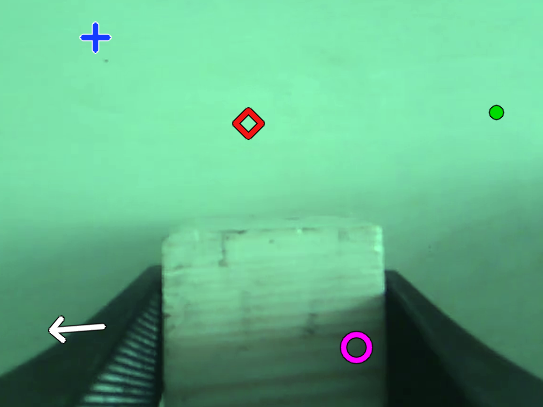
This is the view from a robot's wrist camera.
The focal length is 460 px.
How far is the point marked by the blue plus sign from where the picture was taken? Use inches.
6.8 in

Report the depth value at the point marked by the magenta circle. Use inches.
4.0 in

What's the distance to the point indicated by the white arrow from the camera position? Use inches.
7.1 in

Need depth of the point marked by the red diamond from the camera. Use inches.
6.7 in

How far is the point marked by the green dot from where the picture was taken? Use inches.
6.4 in

